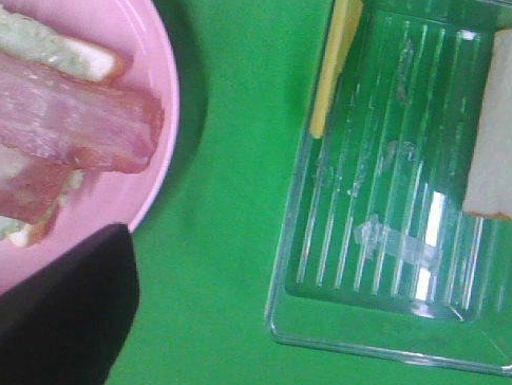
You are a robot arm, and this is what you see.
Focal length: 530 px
Range to the bacon at (x=52, y=115)? Tell me briefly. -> Somewhere near 10.5 inches.
Sideways move to line up with the bacon at (x=52, y=115), please. Answer in a sentence. -> It's 5.3 inches left.
